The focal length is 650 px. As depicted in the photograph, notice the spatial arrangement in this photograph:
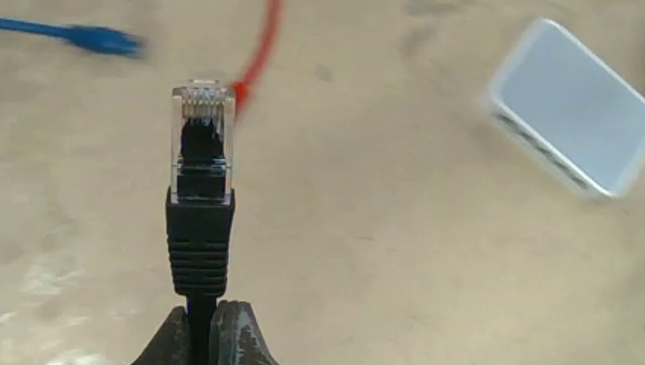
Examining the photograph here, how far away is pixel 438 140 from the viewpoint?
41.4 centimetres

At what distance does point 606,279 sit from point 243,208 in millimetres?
238

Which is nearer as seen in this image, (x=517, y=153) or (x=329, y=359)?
(x=329, y=359)

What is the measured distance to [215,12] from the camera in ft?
1.266

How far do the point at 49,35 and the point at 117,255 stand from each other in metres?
0.130

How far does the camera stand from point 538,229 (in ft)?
1.391

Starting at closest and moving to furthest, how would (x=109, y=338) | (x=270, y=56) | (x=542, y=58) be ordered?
(x=109, y=338) < (x=270, y=56) < (x=542, y=58)

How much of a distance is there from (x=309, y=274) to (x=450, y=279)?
0.088 meters

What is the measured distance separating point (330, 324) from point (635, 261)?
208 mm

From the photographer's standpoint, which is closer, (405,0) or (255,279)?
(255,279)

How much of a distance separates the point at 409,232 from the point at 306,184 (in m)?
0.069

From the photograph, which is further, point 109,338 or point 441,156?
point 441,156

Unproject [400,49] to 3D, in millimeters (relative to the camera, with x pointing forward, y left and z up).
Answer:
(417, -47, 83)

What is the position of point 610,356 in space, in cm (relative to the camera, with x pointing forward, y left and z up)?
(42.4, -17.9, -10.9)

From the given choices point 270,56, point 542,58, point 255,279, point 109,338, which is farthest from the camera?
point 542,58

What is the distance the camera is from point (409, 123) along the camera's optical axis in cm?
41.0

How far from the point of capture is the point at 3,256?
330 millimetres

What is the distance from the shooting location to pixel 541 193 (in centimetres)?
42.8

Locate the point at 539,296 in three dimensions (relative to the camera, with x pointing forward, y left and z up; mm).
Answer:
(417, -133, -71)

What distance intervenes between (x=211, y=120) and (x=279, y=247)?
0.260m

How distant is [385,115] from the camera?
0.406 metres

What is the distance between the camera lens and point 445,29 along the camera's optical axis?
428 millimetres

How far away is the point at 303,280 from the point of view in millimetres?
375
